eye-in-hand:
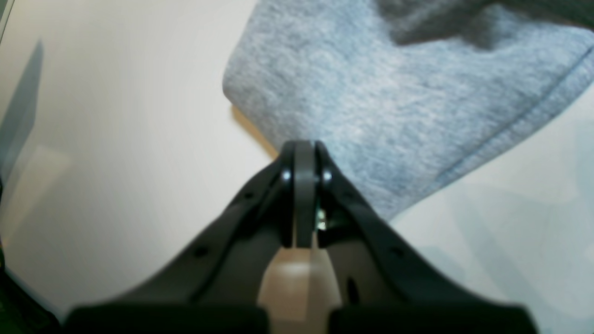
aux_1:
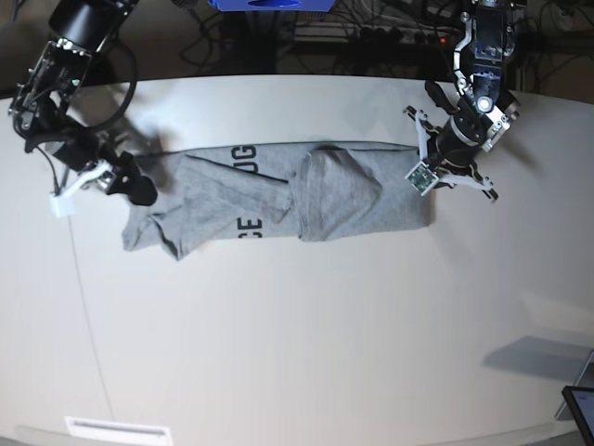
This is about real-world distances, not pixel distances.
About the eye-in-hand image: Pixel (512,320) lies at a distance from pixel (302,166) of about 6.9 cm.
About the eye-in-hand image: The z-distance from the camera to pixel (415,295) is 5.1 cm.
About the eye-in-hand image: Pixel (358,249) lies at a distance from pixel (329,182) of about 2.8 cm.
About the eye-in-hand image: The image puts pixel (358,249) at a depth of 7.0 cm.
